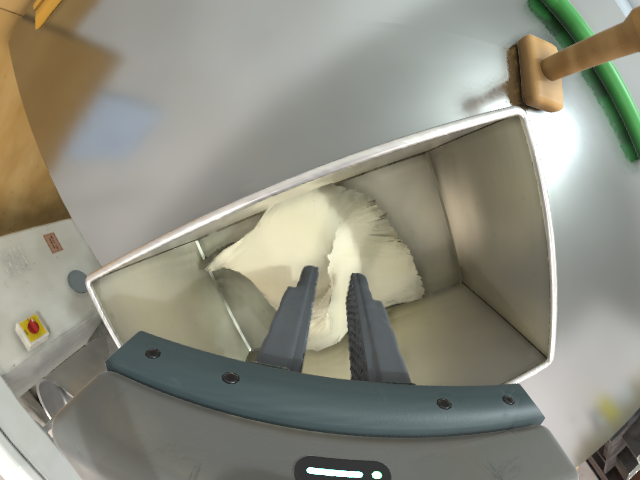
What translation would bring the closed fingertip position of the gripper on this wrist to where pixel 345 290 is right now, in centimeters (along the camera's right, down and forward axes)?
(1.2, 0.9, 2.5)

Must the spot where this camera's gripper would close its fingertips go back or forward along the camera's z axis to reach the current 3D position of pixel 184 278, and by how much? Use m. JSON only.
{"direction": "forward", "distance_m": 0.033}

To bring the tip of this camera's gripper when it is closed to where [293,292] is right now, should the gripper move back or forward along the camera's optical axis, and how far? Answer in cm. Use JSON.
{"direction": "back", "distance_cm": 5.4}

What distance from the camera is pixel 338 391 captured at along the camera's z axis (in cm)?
6.7

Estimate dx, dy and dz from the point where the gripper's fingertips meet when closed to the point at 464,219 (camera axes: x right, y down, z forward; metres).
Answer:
(0.114, -0.050, 0.013)

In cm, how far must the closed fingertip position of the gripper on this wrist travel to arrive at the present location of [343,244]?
3.3

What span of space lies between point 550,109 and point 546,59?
0.183ft

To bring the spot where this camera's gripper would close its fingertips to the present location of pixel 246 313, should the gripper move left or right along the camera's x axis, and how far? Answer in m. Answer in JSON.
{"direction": "left", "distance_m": 0.089}

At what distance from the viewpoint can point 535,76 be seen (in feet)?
0.638

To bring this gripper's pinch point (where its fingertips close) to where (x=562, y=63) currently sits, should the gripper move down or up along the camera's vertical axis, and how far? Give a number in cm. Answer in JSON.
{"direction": "up", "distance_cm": 20.0}

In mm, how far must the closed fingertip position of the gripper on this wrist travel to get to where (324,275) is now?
20

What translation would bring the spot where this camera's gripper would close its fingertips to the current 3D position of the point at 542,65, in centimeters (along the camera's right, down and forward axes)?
(22.0, -21.3, -1.9)

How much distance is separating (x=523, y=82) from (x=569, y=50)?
7.2cm

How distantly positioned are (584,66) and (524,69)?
0.076 m

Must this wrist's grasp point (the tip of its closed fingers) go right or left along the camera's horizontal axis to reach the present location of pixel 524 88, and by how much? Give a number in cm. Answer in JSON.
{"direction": "right", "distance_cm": 20.8}

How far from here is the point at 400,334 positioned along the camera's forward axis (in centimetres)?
23.7

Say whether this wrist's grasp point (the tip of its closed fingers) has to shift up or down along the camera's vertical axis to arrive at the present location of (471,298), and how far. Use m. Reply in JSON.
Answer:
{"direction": "down", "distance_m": 0.023}

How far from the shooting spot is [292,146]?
25.5 cm

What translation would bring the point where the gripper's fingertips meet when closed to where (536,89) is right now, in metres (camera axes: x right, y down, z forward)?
(0.211, -0.186, -0.008)

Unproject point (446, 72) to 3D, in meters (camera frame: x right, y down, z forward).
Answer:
(0.127, -0.168, 0.229)
